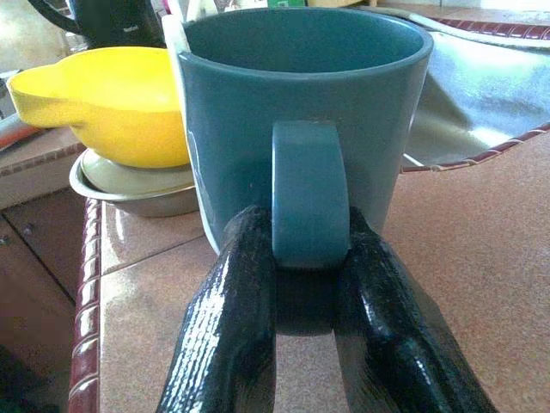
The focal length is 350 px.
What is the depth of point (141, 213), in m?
0.215
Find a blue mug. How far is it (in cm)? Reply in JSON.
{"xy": [302, 95], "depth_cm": 7.8}
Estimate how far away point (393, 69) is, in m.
0.082
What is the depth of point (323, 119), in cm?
8.2
